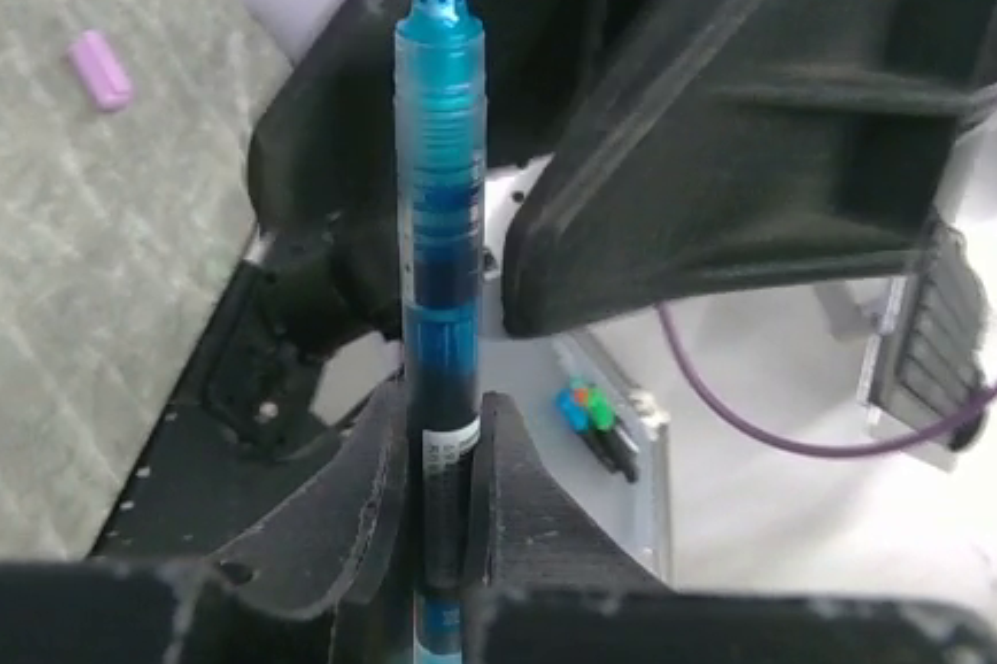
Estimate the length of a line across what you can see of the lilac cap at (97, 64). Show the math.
Physical span ≈ 4.7 cm
Opposite edges: (81, 35), (121, 107)
Apparent span = √((121 − 81)² + (107 − 35)²) = 82 px
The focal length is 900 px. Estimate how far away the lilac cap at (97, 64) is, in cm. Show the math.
Depth = focal length × physical span ÷ apparent span = 900 × 4.7 ÷ 82 = 51.6 cm
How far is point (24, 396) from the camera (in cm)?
41.6
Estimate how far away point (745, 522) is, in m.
1.25
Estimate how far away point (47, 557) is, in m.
0.40
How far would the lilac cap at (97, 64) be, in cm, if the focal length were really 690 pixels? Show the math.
Depth = focal length × physical span ÷ apparent span = 690 × 4.7 ÷ 82 = 39.5 cm
